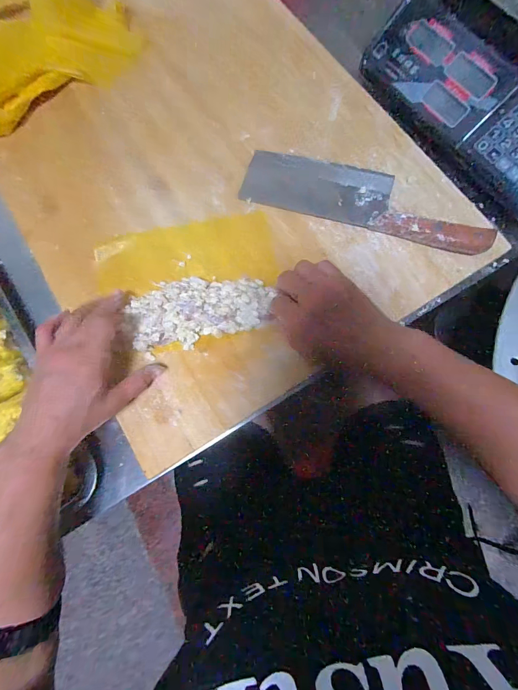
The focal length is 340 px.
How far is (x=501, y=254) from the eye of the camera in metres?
0.404

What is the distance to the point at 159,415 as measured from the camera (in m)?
0.356

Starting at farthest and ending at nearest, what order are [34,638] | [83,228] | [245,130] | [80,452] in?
1. [245,130]
2. [83,228]
3. [80,452]
4. [34,638]

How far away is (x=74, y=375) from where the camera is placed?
0.298 meters

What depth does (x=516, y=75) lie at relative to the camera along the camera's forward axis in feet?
1.262

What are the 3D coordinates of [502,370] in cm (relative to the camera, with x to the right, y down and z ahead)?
(26.2, 2.8, 36.1)

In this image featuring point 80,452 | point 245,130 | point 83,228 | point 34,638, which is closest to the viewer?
point 34,638

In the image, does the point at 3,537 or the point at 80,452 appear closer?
the point at 3,537

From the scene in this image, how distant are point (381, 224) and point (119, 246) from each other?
312 millimetres

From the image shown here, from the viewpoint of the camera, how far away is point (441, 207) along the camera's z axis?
1.335 feet

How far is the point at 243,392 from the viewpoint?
0.366 m

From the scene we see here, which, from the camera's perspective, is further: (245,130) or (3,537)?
(245,130)

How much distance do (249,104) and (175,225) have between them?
0.198m

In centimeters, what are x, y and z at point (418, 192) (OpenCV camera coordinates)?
(19.7, -19.0, 41.7)

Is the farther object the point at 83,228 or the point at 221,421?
the point at 83,228

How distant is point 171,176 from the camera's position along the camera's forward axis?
0.434 meters

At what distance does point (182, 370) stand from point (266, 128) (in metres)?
0.337

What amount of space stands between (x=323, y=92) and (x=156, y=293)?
1.160 ft

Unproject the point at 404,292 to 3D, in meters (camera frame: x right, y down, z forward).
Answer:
(0.168, -0.060, 0.388)

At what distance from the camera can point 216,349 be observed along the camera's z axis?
1.239 feet

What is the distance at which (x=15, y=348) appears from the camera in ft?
1.266

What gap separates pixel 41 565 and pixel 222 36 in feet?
2.178

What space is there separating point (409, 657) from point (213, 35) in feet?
2.258
